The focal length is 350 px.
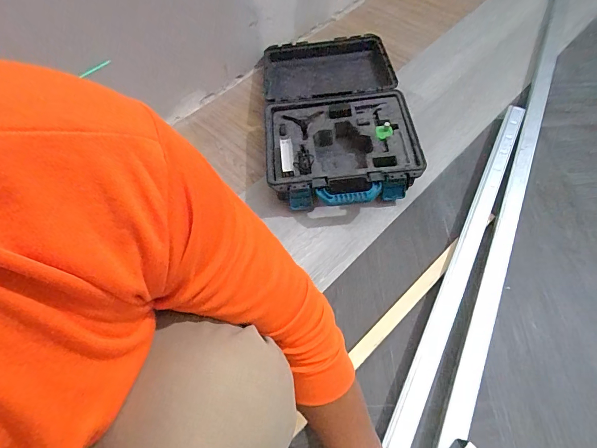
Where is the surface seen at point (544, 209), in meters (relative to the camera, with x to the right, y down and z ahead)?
(0.508, -0.029, 0.697)

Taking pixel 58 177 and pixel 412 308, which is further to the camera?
pixel 412 308

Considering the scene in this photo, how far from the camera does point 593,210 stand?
699 millimetres

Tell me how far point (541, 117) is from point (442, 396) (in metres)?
0.69

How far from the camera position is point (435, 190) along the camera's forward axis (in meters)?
0.76

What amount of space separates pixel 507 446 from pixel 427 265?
307 millimetres

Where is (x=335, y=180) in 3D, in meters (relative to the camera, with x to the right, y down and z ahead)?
(0.078, -0.090, 0.716)

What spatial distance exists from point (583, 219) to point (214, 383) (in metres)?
0.79

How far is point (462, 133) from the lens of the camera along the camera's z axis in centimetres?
82.9

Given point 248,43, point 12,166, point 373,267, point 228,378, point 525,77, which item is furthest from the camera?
point 248,43

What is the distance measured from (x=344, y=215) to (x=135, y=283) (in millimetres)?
595

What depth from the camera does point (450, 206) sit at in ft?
2.40

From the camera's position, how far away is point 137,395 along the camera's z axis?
229 mm

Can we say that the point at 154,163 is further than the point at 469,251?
No

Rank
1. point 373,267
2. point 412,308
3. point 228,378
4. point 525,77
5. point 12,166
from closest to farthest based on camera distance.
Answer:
point 12,166
point 228,378
point 412,308
point 373,267
point 525,77

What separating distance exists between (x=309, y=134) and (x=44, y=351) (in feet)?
2.31

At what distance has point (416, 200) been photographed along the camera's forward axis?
0.75 meters

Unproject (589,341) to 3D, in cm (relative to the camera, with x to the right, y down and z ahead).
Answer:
(51.5, 20.7, 59.6)

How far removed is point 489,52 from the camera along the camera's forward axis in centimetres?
97.9

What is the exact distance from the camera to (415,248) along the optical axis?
27.29 inches

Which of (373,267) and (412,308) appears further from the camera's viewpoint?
(373,267)

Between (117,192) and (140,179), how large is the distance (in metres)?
0.01

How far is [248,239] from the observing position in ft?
0.90
